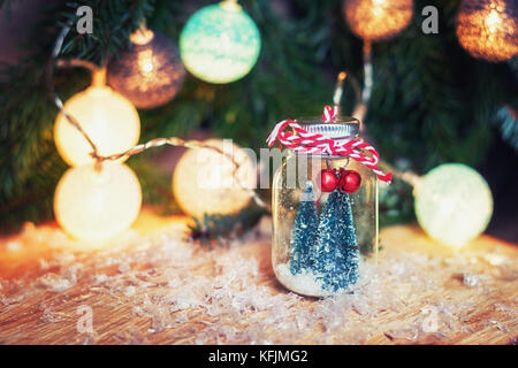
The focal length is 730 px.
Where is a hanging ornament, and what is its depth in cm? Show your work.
Location: (97, 123)
Edge pixels: (59, 152), (127, 99)
Apparent size = √((127 - 59)² + (152 - 99)²) = 86 px
Actual size ≈ 6.9 cm
Distance from the camera = focal length · actual size / apparent size = 730 · 6.9 / 86 = 58.6 cm
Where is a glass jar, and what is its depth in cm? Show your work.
Location: (322, 219)
Edge pixels: (318, 294), (329, 124)
Apparent size = √((329 - 318)² + (294 - 124)²) = 170 px
Actual size ≈ 11.7 cm
Distance from the camera = focal length · actual size / apparent size = 730 · 11.7 / 170 = 50.2 cm
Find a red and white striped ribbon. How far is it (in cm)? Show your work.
Location: (327, 146)
Edge pixels: (273, 130), (390, 173)
Apparent size = √((390 - 273)² + (173 - 130)²) = 125 px
Actual size ≈ 8.4 cm
Distance from the camera = focal length · actual size / apparent size = 730 · 8.4 / 125 = 49.1 cm
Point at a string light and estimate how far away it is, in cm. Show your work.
Location: (450, 202)
Edge pixels: (382, 162), (485, 229)
Apparent size = √((485 - 382)² + (229 - 162)²) = 123 px
Actual size ≈ 9.9 cm
Distance from the camera = focal length · actual size / apparent size = 730 · 9.9 / 123 = 58.8 cm
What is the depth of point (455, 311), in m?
0.498
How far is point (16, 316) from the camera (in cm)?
49.5
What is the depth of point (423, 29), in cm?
64.9
